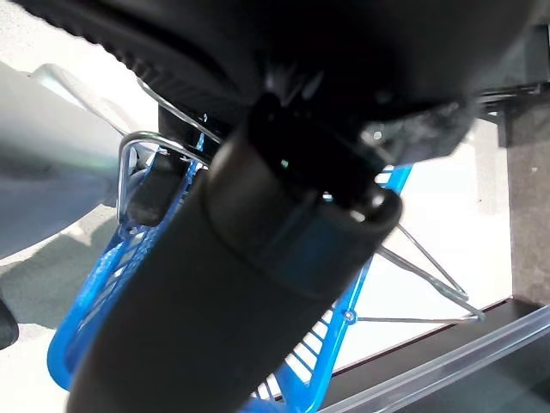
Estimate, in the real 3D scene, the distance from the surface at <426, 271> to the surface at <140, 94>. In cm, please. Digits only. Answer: 75.1
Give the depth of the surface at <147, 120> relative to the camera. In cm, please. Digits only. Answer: 47.4
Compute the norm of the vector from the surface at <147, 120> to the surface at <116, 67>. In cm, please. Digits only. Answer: 10.1
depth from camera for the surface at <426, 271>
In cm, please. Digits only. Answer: 65.7
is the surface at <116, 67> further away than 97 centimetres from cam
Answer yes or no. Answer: no
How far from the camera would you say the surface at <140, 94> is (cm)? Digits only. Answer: 46.7
